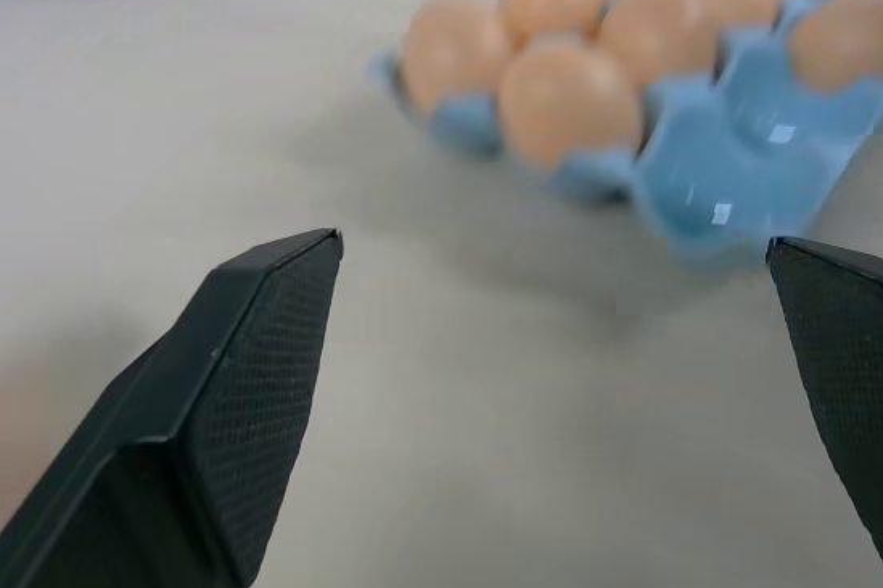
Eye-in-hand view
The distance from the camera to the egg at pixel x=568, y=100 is 17.1 centimetres.
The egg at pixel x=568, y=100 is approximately 3.8 centimetres in width.
